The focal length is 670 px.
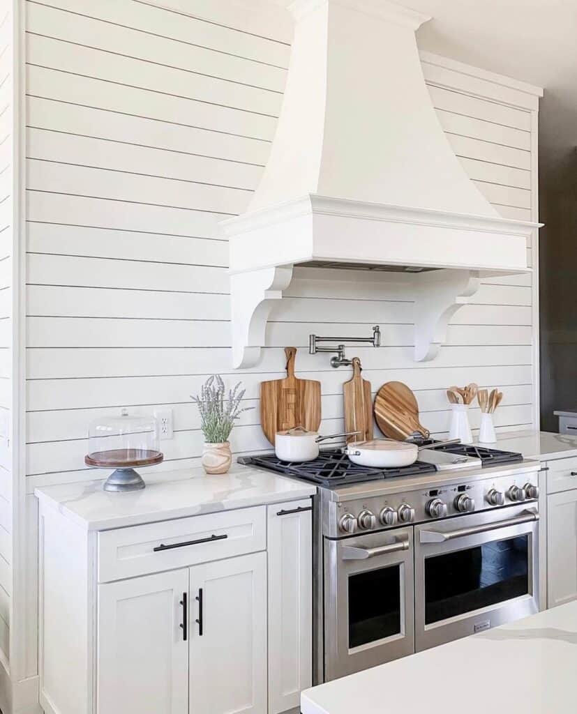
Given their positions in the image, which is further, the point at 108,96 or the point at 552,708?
the point at 108,96

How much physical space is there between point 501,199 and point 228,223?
5.86 feet

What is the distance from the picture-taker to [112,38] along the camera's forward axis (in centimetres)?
253

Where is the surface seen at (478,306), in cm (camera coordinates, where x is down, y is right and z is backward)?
(-27, 103, -366)

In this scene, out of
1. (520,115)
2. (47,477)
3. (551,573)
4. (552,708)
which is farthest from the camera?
(520,115)

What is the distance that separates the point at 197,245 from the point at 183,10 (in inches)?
36.6

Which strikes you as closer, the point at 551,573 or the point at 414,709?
the point at 414,709

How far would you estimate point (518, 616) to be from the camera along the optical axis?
279 centimetres

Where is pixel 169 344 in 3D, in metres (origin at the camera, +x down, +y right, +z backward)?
(-0.05, -0.47, -2.66)

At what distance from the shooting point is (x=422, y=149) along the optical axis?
2795 millimetres

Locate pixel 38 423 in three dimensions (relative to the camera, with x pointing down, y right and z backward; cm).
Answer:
(23, -88, -237)

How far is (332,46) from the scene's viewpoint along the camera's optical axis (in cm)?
274

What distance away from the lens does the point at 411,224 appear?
8.46 feet

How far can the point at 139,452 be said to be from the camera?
2.37 m

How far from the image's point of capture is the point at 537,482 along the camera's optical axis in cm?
291

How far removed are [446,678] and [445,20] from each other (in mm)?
2865

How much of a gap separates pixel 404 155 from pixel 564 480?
165 centimetres

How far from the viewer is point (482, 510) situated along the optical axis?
106 inches

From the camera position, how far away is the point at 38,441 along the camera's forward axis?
2.37 metres

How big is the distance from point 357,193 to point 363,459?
1022 millimetres

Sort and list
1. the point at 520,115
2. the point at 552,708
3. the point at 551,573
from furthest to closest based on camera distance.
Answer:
the point at 520,115
the point at 551,573
the point at 552,708

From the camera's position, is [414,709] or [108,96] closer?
[414,709]

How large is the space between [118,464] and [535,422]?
257 centimetres
